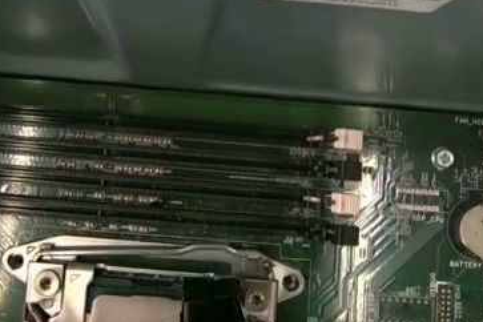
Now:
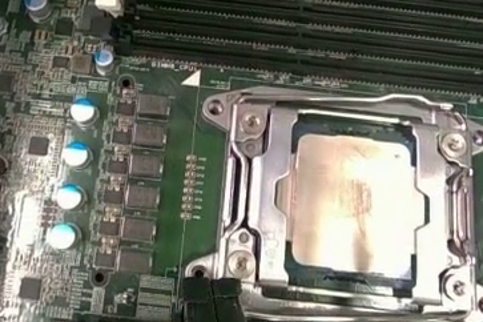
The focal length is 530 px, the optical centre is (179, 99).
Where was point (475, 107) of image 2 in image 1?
[290, 247]
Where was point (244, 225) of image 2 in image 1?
out of view
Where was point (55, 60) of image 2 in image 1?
out of view
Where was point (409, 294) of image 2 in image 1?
out of view
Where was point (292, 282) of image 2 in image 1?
out of view
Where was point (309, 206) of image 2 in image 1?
out of view
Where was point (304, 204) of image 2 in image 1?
out of view
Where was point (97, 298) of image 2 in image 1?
out of view
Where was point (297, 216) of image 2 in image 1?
out of view
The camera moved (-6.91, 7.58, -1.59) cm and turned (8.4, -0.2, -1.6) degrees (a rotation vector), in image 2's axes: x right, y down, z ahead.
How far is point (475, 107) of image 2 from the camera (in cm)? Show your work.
In image 1: (290, 247)
Lens distortion: small
Corrected for the turn = (290, 247) rotated by (-8.4, 0.2, 1.6) degrees = (293, 338)
Disparity in y = 338 - 107 = 231 px
Pixels from centre = 338 - 99 = 239 px
Depth = (focal length × move down - pixels from centre × move ahead) / disparity = (530 × 7.58 - 239 × (-1.59)) / 231 = (4017.4 - (-380.01)) / 231 = 4397.41 / 231 = 19.0 cm
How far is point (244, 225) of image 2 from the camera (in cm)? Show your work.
In image 1: out of view, so can't triangulate
Depth ≈ 17.2 cm
